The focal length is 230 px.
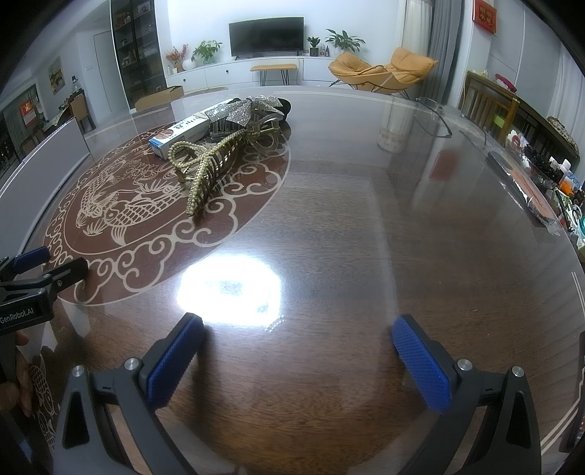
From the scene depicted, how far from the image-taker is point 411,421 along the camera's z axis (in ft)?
0.265

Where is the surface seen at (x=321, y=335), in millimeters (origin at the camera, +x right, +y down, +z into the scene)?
(14, 44, 113)

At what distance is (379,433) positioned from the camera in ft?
0.261

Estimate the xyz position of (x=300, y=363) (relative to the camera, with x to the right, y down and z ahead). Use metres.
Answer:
(0.002, 0.056, 0.104)

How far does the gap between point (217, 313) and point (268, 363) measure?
0.134 ft

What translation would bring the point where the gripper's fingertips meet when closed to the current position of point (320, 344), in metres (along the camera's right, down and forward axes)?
(0.011, 0.012, -0.019)

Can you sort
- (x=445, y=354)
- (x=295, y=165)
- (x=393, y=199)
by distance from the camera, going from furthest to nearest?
(x=295, y=165)
(x=393, y=199)
(x=445, y=354)

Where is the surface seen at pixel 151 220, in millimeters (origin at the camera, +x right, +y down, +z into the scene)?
(-124, -27, 165)

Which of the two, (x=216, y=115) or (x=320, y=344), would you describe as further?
(x=216, y=115)

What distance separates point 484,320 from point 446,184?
15.1 cm

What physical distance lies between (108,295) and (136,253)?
4.1 cm

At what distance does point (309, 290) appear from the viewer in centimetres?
12.9

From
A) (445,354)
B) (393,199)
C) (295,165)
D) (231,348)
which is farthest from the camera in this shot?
(295,165)

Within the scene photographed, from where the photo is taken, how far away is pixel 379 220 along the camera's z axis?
0.529ft

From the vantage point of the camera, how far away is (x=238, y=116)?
17.9 cm

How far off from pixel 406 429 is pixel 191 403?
11.3cm

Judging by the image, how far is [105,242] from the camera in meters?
0.151

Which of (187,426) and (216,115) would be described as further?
(216,115)

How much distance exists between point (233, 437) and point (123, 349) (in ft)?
0.282

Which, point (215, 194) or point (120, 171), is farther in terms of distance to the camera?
point (120, 171)

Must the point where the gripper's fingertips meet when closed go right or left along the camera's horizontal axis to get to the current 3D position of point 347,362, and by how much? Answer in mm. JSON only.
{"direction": "right", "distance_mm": 25}

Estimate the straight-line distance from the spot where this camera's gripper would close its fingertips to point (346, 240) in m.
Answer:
0.058

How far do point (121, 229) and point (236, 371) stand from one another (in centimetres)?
16.2

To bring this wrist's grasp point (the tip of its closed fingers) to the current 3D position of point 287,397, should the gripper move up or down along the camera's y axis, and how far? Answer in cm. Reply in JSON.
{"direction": "down", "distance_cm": 3.5}

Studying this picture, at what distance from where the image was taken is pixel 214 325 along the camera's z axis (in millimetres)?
116

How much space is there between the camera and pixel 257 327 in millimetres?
116

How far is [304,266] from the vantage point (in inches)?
5.45
